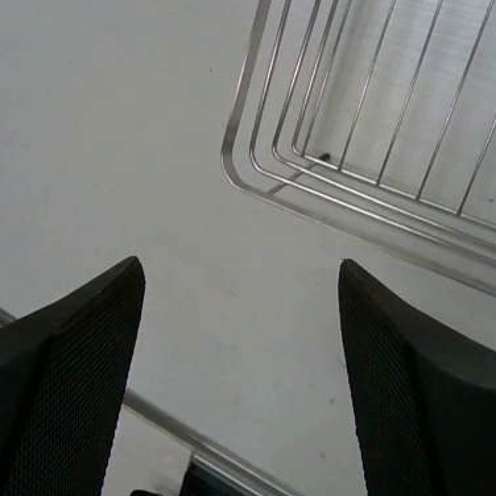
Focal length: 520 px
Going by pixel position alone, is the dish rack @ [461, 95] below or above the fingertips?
above
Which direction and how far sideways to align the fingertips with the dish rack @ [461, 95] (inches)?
5.7 inches right
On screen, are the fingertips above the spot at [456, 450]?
yes
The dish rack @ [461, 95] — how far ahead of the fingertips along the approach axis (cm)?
approximately 21.2 centimetres
